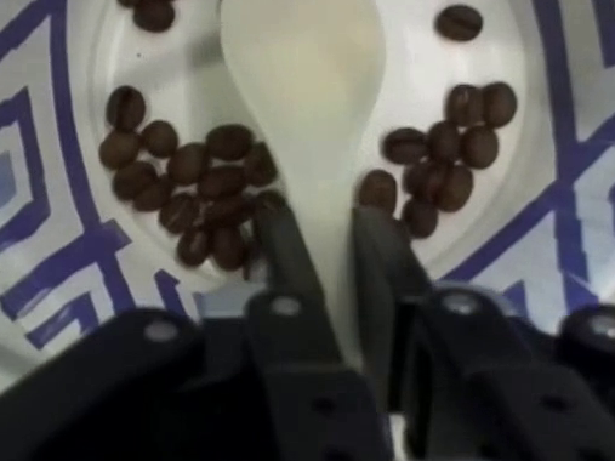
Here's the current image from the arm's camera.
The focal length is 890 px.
Identify whichever of the surface at (x=476, y=437) and the surface at (x=163, y=39) lies farther from the camera.
the surface at (x=163, y=39)
How far away from the viewer does the cream spoon at (x=303, y=34) sit?
roughly 17.6 centimetres
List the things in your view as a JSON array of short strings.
["cream spoon", "coffee beans", "white dish with blue pattern", "black gripper fingers"]
Looking from the camera, how much further away is the surface at (x=29, y=85) than the surface at (x=20, y=455)?
roughly 7.8 centimetres
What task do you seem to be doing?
Scooping coffee beans with a spoon
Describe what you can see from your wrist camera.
My dark gripper fingers are holding a pale, cream-coloured spoon by its handle. Beneath it is a white dish with a blue geometric pattern around it, and brown coffee beans are scattered in the dish on both sides of the spoon.
